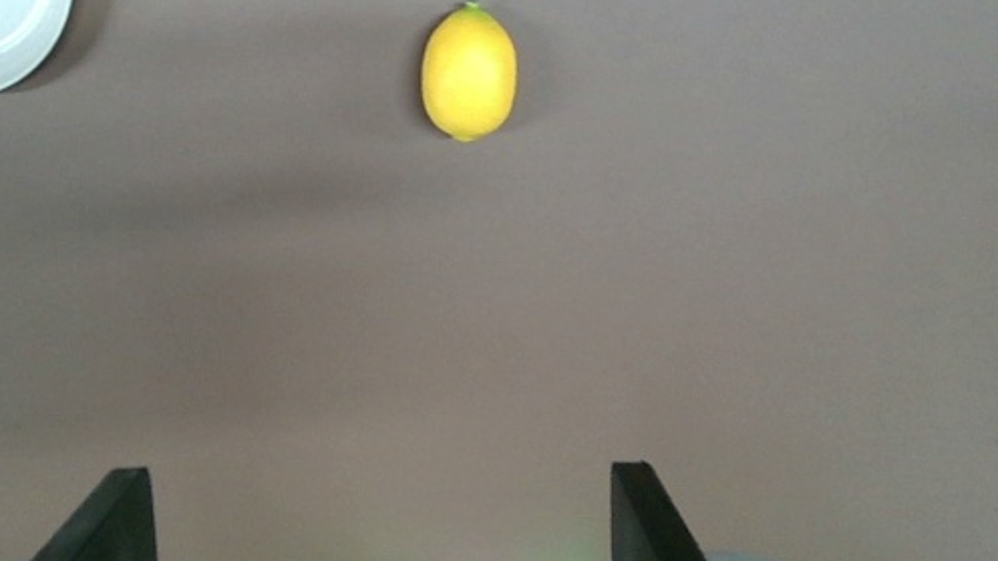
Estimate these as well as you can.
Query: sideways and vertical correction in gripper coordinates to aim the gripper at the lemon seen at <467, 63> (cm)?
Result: Go 3.4 cm right and 10.2 cm up.
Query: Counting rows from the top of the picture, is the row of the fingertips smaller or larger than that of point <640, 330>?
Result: The row number is larger for the fingertips.
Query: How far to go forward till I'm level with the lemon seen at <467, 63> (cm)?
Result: Still 34.0 cm.
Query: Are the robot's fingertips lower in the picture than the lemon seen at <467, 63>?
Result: Yes.
